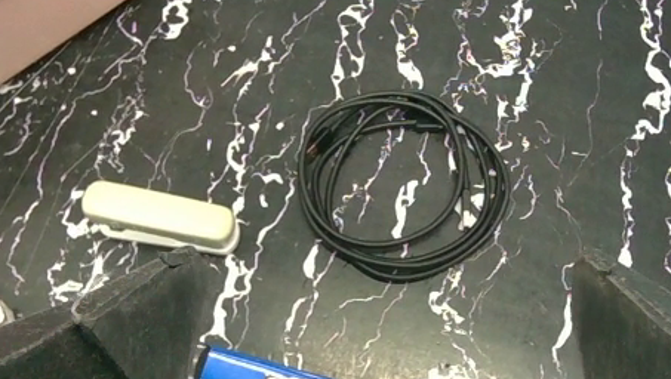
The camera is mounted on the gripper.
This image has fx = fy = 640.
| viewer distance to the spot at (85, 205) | 47.2 centimeters. |
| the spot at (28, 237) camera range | 52.4 centimeters. |
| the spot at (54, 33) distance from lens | 56.8 centimeters. |
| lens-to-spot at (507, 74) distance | 55.2 centimeters. |
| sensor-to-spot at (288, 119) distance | 55.0 centimeters. |
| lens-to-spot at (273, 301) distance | 49.0 centimeters. |
